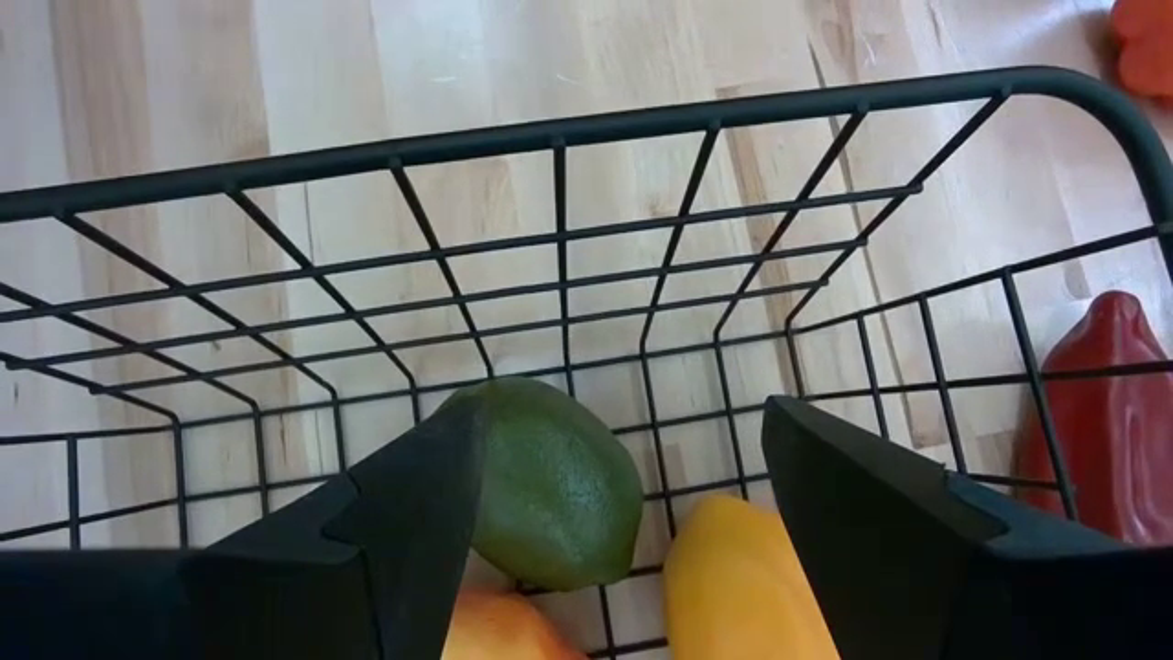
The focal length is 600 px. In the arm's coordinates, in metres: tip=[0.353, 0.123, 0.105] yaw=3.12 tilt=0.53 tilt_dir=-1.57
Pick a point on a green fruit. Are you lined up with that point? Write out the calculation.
Green fruit: at (559, 512)
Where the gripper would land: (615, 426)
Offset right in the image: about -0.017 m
Offset up in the image: about -0.023 m
Image right, in the arm's axes = (cos(yaw), sin(yaw)) = (cos(3.12), sin(3.12)) = (-1.000, 0.022)
Image up, in the arm's axes = (-sin(yaw), cos(yaw)) = (-0.022, -1.000)
Move = offset right * image right + offset up * image up = -0.017 * (-1.000, 0.022) + (-0.023) * (-0.022, -1.000) = (0.018, 0.023) m
Goal = tip + move = (0.353, 0.123) + (0.018, 0.023) = (0.371, 0.146) m
Distance to move = sqrt(0.018^2 + 0.023^2) = 0.029 m
Lined up (within 0.02 m)? 0.029 >= 0.02, so no
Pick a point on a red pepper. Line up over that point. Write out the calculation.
Red pepper: at (1109, 411)
Where the gripper would land: (615, 426)
Offset right in the image: about 0.164 m
Offset up in the image: about 0.005 m
Image right, in the arm's axes = (cos(yaw), sin(yaw)) = (cos(3.12), sin(3.12)) = (-1.000, 0.022)
Image up, in the arm's axes = (-sin(yaw), cos(yaw)) = (-0.022, -1.000)
Move = offset right * image right + offset up * image up = 0.164 * (-1.000, 0.022) + 0.005 * (-0.022, -1.000) = (-0.164, -0.001) m
Goal = tip + move = (0.353, 0.123) + (-0.164, -0.001) = (0.189, 0.122) m
Distance to move = sqrt((-0.164)^2 + (-0.001)^2) = 0.164 m
Lined up already (within 0.02 m)? 0.164 >= 0.02, so no
